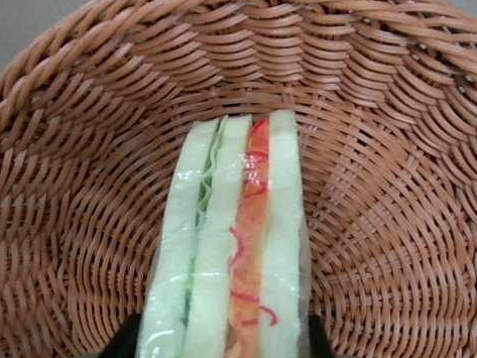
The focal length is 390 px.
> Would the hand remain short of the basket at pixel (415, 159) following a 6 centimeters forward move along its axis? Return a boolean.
false
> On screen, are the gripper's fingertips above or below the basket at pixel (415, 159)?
below
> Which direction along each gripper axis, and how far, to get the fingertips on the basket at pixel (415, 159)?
8.7 centimeters right; 6.9 centimeters up; 3.0 centimeters forward
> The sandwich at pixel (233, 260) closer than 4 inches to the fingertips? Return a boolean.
true
